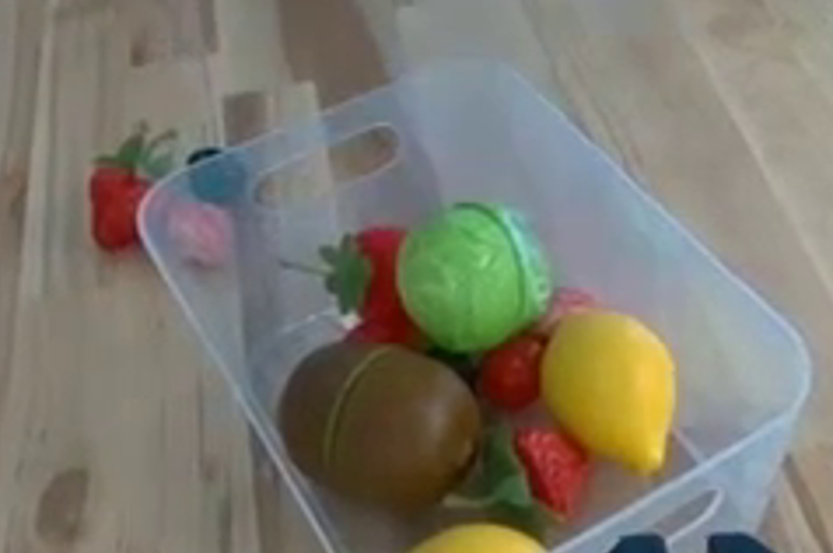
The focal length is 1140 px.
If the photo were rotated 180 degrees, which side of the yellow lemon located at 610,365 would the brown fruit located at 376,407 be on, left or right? right
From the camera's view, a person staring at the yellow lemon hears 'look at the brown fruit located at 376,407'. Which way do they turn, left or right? left
